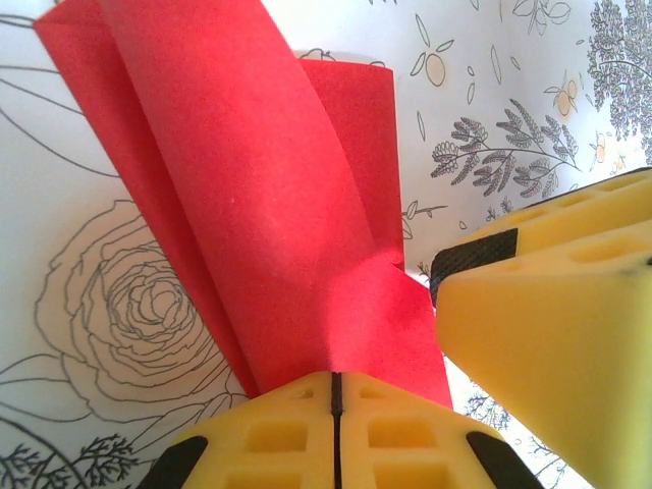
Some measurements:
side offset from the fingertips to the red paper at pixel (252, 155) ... 1.7 centimetres to the left
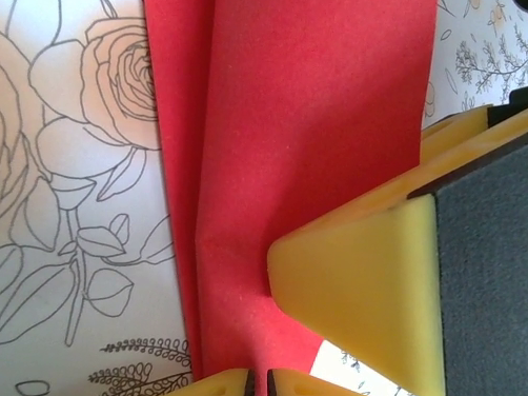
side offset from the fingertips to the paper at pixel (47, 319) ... 3.8 centimetres to the left
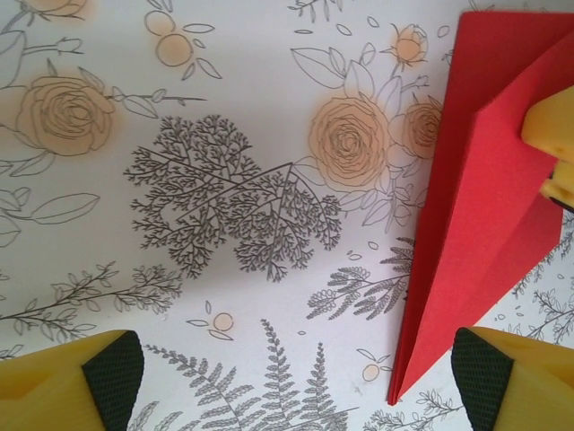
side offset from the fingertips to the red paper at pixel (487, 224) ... 8.2 centimetres to the right
